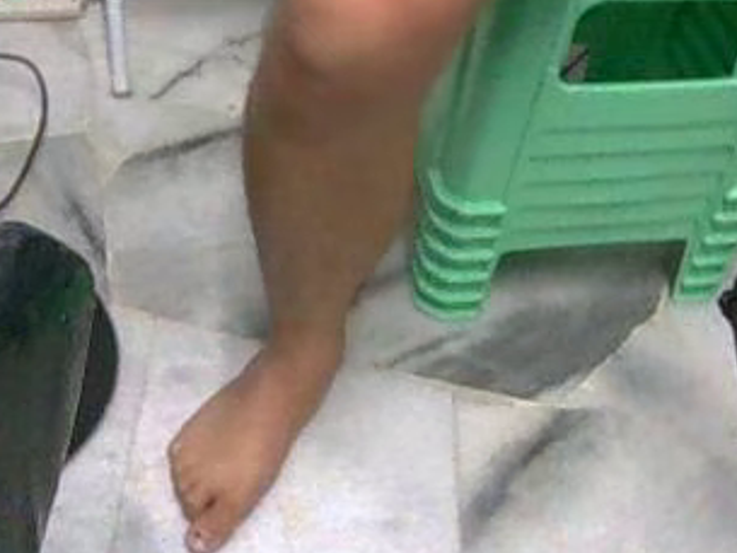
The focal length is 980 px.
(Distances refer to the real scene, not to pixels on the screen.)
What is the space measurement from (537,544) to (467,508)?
6.6 cm

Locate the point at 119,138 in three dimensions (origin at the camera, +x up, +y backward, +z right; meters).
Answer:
(0.160, -1.131, -0.289)

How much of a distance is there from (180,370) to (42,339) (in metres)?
0.876

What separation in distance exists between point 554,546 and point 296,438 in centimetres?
24.2

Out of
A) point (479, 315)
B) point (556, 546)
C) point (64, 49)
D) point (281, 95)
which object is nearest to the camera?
point (281, 95)

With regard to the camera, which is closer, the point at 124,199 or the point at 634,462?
the point at 634,462

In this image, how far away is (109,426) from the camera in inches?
35.52

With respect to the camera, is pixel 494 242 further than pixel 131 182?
No

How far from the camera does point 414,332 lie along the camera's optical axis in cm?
99.2

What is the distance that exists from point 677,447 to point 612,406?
6.8 centimetres

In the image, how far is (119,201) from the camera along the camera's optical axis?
1.072 meters

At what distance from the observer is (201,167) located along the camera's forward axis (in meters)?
1.113

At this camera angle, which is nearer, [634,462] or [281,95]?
[281,95]

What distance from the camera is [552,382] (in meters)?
0.967

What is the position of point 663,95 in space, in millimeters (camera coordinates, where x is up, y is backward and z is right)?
(145, -789, 235)

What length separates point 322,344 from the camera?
847 millimetres

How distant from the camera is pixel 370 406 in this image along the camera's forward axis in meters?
0.936

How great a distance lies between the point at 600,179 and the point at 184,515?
18.02 inches

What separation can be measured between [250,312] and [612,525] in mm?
395

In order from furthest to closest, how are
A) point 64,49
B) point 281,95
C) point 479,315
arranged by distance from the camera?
point 64,49, point 479,315, point 281,95

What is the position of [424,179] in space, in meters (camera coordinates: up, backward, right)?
(0.088, -0.898, 0.050)

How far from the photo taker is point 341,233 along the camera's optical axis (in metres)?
0.705

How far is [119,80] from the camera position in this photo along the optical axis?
1.168m
